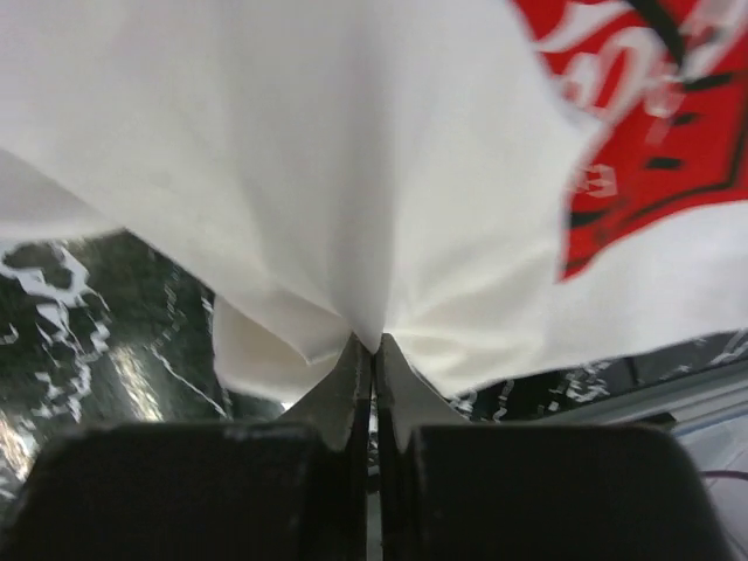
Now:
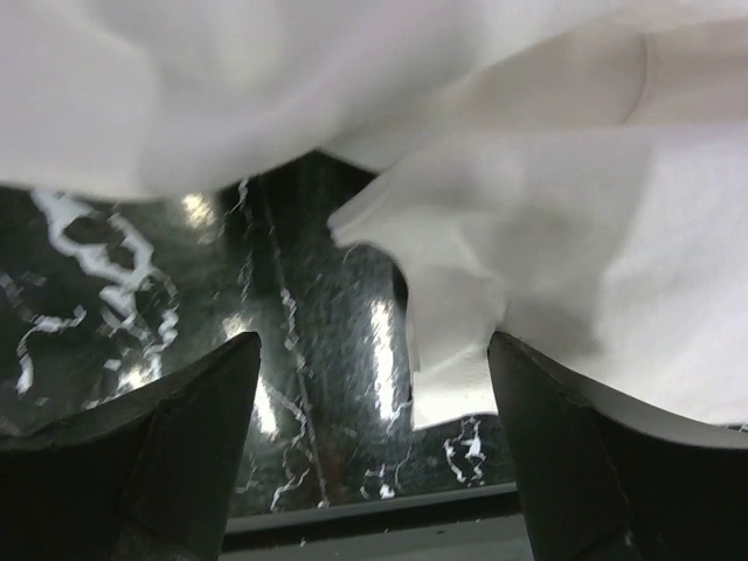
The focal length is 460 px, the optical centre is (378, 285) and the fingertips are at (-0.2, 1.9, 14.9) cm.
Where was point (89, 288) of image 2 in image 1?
[26, 306]
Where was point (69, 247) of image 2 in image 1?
[10, 271]
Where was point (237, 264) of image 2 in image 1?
[165, 281]
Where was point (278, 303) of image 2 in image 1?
[200, 309]
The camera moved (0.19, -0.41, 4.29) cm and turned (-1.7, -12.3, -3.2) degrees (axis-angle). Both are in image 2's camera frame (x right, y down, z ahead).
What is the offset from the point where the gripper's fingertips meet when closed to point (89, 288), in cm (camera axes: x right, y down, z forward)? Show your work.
In image 1: (26, 306)
Lens distortion: small
Without the rotation = (26, 306) rotated by (1.7, 12.3, 3.2) degrees = (162, 276)
Shift in x = 162 − 89 = 73 px
Pixels from centre = 162 − 378 = -216 px
Depth = (focal length × move right − pixels from centre × move ahead) ÷ shift = (460 × 0.19 − (-216) × 4.29) ÷ 73 = (87.4 − (-926.64)) ÷ 73 = 1014.04 ÷ 73 = 13.9 cm
Right of the camera = (x − centre x) × depth ÷ focal length = (89 − 378) × 13.9 ÷ 460 = -8.7 cm
Down from the camera = (y − centre y) × depth ÷ focal length = (288 − 285) × 13.9 ÷ 460 = 0.1 cm
From the fingertips = (right, down, depth) − fingertips = (-8.7, 0.1, 13.9) − (-0.2, 1.9, 14.9) = (-8.5, -1.8, -1.0) cm
Between the fingers? no
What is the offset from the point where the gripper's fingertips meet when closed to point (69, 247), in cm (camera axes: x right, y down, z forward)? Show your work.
In image 1: (10, 271)
Lens distortion: small
Without the rotation = (10, 271) rotated by (1.7, 12.3, 3.2) degrees = (151, 245)
Shift in x = 151 − 69 = 82 px
Pixels from centre = 151 − 378 = -227 px
Depth = (focal length × move right − pixels from centre × move ahead) ÷ shift = (460 × 0.19 − (-227) × 4.29) ÷ 82 = (87.4 − (-973.83)) ÷ 82 = 1061.23 ÷ 82 = 12.9 cm
Right of the camera = (x − centre x) × depth ÷ focal length = (69 − 378) × 12.9 ÷ 460 = -8.7 cm
Down from the camera = (y − centre y) × depth ÷ focal length = (247 − 285) × 12.9 ÷ 460 = -1.1 cm
From the fingertips = (right, down, depth) − fingertips = (-8.7, -1.1, 12.9) − (-0.2, 1.9, 14.9) = (-8.5, -3.0, -2.0) cm
Between the fingers? no
